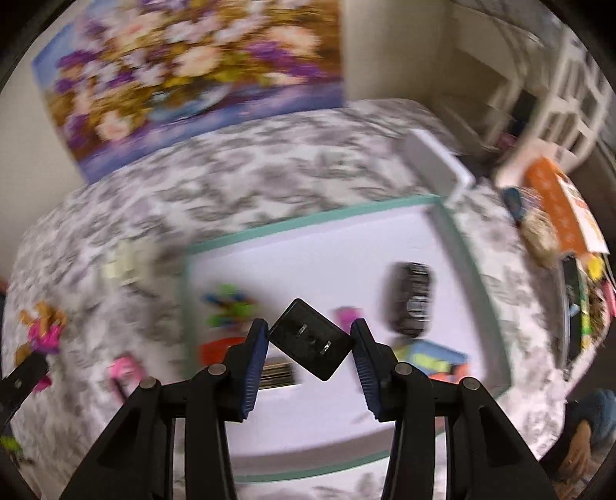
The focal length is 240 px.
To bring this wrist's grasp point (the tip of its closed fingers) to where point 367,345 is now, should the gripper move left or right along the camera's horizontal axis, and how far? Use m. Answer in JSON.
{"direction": "right", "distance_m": 0.024}

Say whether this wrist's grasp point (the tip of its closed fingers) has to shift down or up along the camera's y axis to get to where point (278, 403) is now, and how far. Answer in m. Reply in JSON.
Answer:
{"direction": "down", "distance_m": 0.087}

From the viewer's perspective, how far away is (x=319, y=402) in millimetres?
183

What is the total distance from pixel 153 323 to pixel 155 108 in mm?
361

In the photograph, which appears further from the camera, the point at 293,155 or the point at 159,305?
the point at 293,155

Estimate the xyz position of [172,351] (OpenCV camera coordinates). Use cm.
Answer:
(-14.1, 9.1, 20.7)

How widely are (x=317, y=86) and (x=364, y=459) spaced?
50.7cm

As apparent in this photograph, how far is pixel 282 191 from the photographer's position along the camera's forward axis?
0.282 metres

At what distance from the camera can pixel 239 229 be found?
261mm

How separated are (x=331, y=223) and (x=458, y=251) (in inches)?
5.72

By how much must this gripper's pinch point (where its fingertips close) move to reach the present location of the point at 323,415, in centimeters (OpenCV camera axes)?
(1.4, 9.6, 4.8)

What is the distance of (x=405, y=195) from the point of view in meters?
0.274

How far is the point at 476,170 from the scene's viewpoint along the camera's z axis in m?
0.248

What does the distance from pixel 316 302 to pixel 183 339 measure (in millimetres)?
143

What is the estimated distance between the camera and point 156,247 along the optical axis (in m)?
0.258

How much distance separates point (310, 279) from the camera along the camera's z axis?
230 mm

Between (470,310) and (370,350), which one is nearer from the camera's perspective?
(370,350)

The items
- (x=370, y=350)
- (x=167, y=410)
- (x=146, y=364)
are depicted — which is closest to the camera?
(x=167, y=410)

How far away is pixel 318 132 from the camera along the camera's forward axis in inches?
13.09

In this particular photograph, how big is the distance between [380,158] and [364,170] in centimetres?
4.0

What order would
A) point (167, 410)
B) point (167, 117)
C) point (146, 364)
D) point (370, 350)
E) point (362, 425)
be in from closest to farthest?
point (167, 410) < point (370, 350) < point (362, 425) < point (146, 364) < point (167, 117)

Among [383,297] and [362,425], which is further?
[383,297]

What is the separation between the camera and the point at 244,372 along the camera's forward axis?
7.5 cm

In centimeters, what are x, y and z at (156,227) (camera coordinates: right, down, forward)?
(-20.3, -5.0, 27.1)

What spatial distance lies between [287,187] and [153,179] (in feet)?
0.779

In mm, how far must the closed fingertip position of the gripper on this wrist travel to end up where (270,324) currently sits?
94

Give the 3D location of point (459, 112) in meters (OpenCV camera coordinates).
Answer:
(0.396, -0.396, 0.423)
